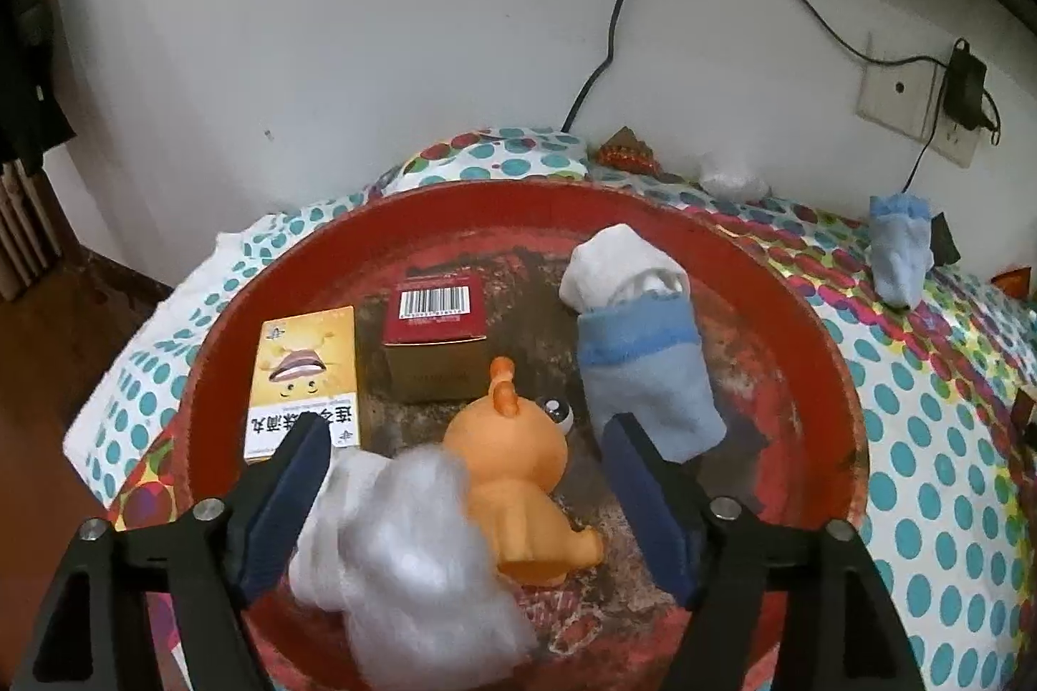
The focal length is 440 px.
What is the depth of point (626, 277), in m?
0.206
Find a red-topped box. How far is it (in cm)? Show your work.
Position in the image: (437, 316)
Opposite edges: (430, 275), (440, 400)
Size in pixels = √((440 − 430)² + (400 − 275)²) = 125 px
Physical size ≈ 5.9 cm
Depth = focal length × physical size ÷ size in pixels = 440 × 5.9 ÷ 125 = 20.8 cm
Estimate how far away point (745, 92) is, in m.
0.314
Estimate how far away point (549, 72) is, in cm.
39.1
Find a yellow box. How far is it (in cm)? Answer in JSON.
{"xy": [306, 354], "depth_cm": 19.7}
